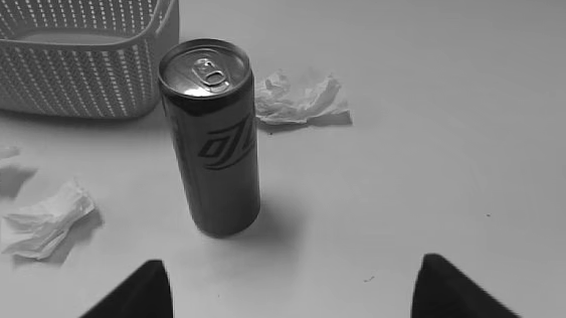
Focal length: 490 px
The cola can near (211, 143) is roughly 5.4 cm across.
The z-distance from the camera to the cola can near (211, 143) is 30.0 cm.
